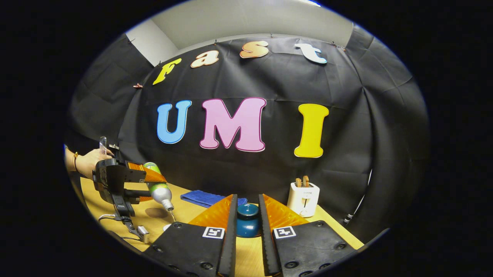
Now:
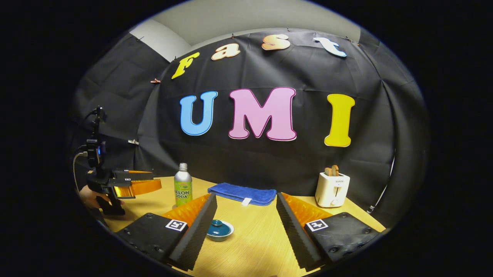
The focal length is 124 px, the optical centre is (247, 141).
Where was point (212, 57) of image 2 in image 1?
[192, 65]
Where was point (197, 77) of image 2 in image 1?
[175, 84]
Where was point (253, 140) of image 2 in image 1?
[222, 150]
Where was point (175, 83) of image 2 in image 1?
[155, 89]
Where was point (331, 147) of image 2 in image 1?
[301, 157]
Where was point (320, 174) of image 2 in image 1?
[291, 184]
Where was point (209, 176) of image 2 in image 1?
[184, 183]
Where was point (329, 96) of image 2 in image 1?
[300, 106]
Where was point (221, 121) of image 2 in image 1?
[193, 131]
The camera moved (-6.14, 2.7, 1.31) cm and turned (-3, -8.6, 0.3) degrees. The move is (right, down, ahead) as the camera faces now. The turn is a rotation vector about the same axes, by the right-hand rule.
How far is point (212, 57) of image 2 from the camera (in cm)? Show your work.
Same point in image 1: (192, 65)
Lens distortion: too large to triangulate
Estimated depth ≈ 82.5 cm
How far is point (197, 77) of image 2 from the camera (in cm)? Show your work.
Same point in image 1: (175, 84)
Lens distortion: too large to triangulate
Estimated depth ≈ 83.7 cm
